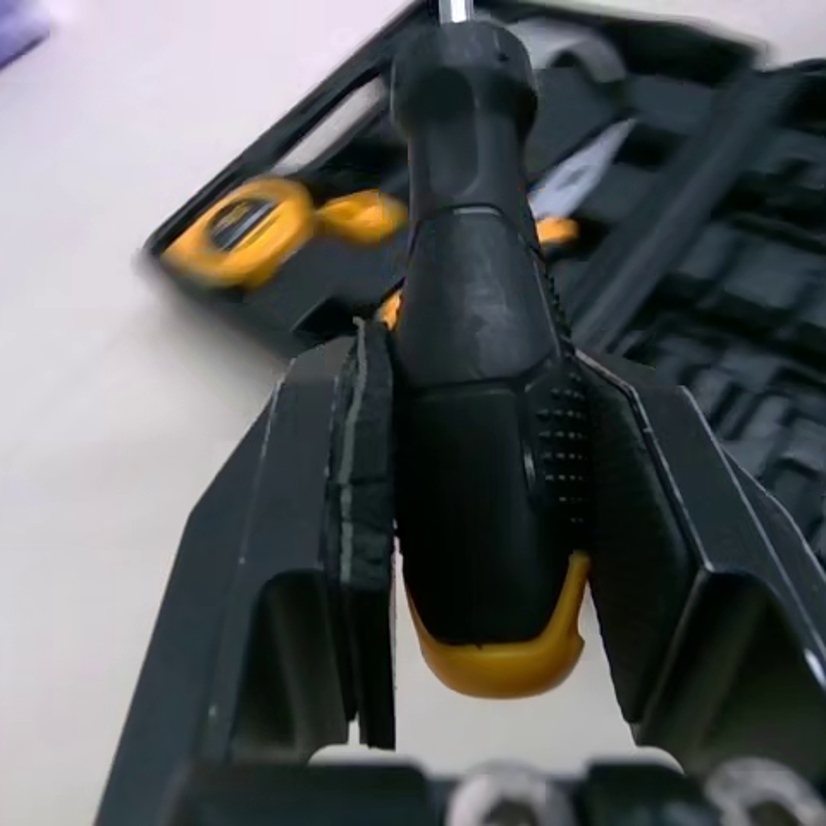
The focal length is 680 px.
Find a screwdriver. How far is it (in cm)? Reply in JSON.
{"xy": [491, 408], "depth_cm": 7.7}
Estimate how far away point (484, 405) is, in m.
0.077
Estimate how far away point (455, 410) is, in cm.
7.8
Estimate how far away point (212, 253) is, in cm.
29.2
